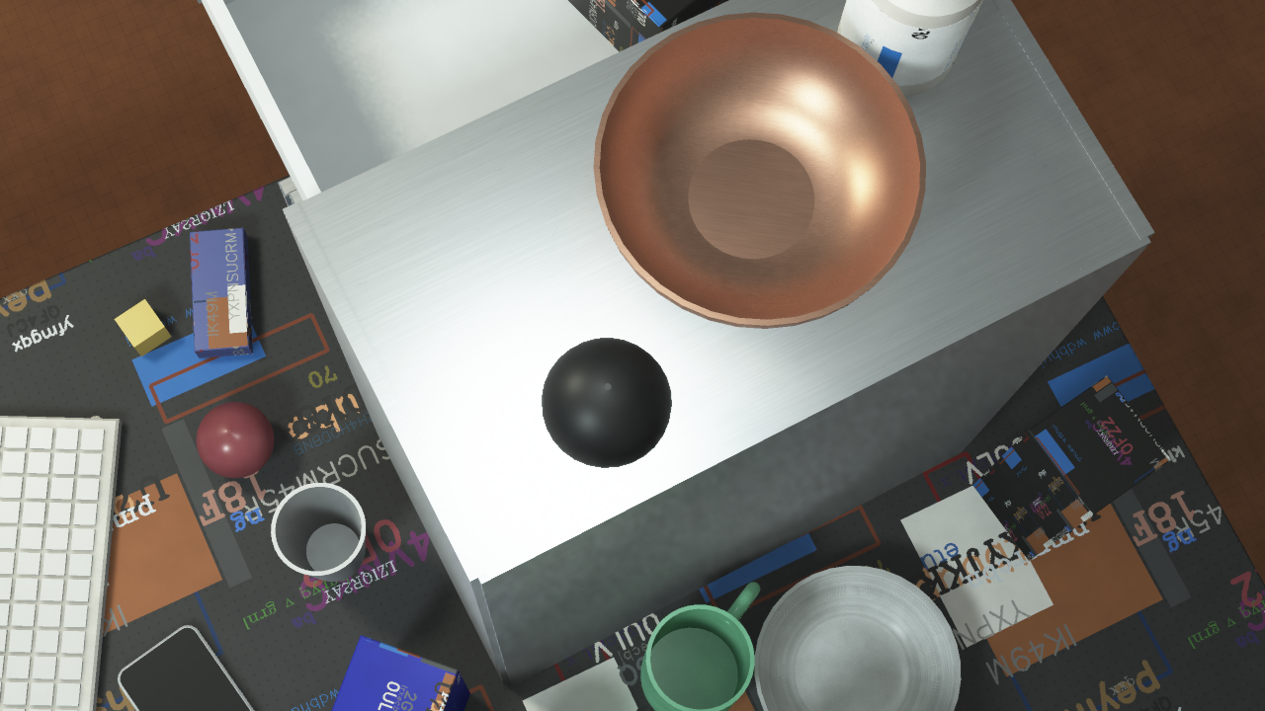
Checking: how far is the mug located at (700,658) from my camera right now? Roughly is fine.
145 cm
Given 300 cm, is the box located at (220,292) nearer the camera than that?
yep
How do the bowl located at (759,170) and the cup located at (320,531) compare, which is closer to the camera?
the bowl
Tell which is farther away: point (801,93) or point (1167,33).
point (1167,33)
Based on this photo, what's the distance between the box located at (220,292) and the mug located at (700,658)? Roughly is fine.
46 cm
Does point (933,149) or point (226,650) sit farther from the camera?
point (226,650)
